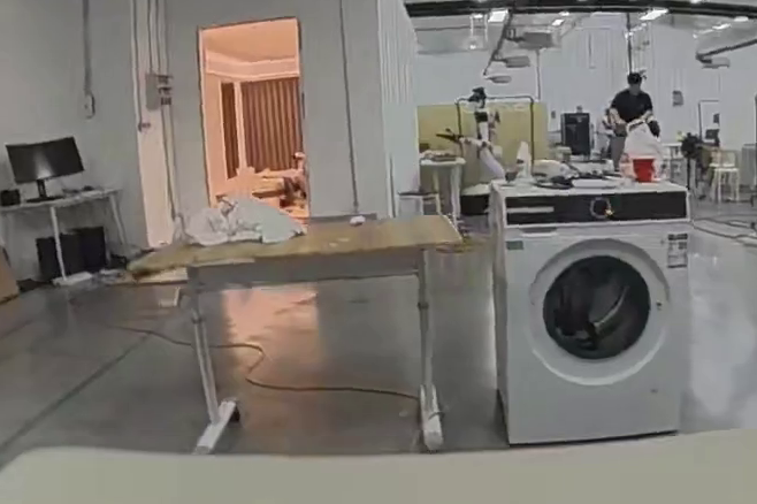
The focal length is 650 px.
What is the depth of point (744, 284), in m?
4.09
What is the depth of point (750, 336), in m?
3.11
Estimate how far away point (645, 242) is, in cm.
195.0
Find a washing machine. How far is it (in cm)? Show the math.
Location: (591, 254)
Edges: (495, 314), (688, 304)
Span in pixels = √((688 − 495)² + (314 − 304)²) = 193 px
True span ≈ 61.7 cm
Depth = focal length × true span / span in pixels = 650 × 61.7 / 193 = 207.8 cm
